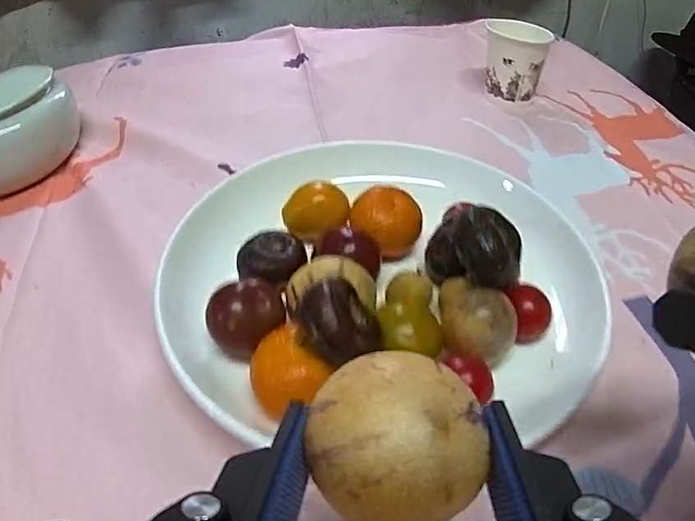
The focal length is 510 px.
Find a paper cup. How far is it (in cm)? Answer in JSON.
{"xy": [515, 58], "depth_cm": 46.2}
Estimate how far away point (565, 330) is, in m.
0.283
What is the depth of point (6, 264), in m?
0.288
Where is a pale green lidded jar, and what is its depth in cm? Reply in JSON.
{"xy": [11, 136], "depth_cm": 32.0}
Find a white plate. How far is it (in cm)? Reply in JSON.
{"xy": [575, 287], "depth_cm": 29.6}
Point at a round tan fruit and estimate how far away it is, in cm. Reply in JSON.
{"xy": [398, 439], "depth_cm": 9.4}
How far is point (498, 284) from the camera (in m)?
0.253
